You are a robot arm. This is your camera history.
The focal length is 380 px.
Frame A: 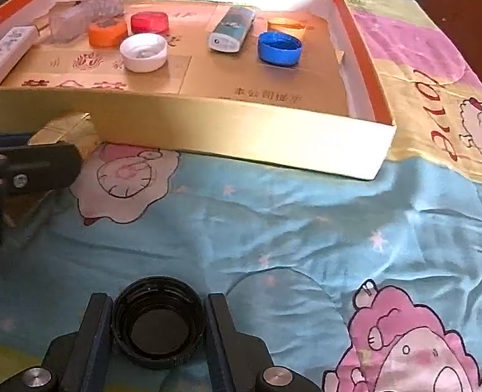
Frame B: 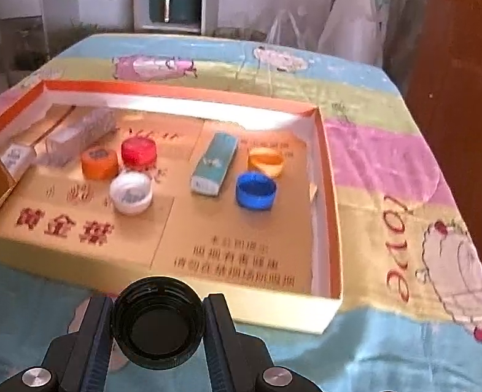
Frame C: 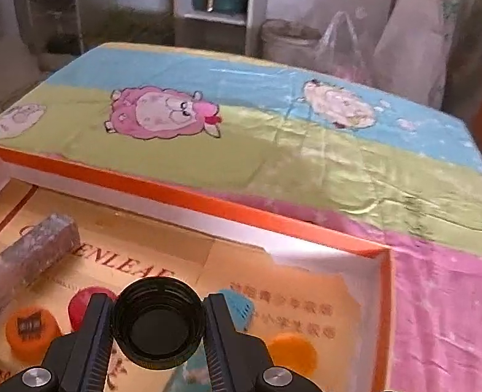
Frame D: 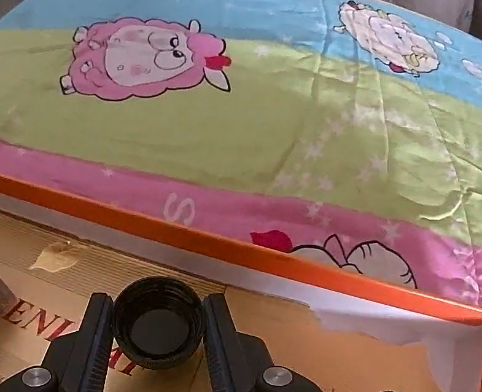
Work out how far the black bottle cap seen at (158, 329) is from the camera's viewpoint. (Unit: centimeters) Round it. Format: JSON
{"value_cm": 12}

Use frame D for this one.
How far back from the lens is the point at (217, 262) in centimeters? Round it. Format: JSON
{"value_cm": 14}

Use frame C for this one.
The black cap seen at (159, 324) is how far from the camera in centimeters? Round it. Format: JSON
{"value_cm": 12}

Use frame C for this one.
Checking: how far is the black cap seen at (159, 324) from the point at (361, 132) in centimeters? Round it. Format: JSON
{"value_cm": 33}

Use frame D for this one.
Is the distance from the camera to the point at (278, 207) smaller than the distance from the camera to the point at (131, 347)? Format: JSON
{"value": false}

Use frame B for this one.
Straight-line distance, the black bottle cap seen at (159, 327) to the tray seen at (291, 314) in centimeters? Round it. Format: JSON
{"value_cm": 10}

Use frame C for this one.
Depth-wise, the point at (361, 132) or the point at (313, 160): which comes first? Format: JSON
{"value": "point at (313, 160)"}

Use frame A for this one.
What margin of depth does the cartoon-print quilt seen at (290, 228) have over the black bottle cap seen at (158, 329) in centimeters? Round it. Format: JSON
{"value_cm": 4}

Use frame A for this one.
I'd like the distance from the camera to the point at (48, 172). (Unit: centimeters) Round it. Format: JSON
{"value_cm": 13}

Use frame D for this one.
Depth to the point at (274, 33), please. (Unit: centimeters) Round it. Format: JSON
{"value_cm": 26}

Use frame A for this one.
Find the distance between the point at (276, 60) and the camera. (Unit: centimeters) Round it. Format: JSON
{"value_cm": 24}

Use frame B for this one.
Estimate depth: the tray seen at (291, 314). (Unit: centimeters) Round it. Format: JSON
{"value_cm": 20}

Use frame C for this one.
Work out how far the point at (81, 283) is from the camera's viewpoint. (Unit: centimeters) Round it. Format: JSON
{"value_cm": 21}

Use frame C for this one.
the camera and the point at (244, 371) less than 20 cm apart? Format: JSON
{"value": true}

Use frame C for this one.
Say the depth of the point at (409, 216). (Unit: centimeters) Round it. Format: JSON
{"value_cm": 30}

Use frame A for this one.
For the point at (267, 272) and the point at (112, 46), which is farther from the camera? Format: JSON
{"value": "point at (112, 46)"}

